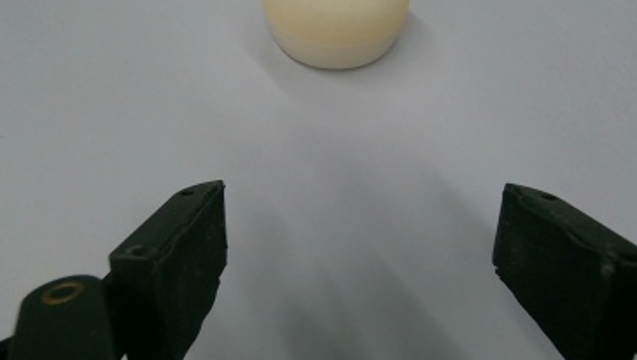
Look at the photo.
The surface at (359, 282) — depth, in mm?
131 millimetres

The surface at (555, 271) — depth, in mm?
74 millimetres

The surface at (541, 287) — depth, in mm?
77 millimetres

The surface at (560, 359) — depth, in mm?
120 millimetres

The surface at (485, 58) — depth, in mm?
182 millimetres

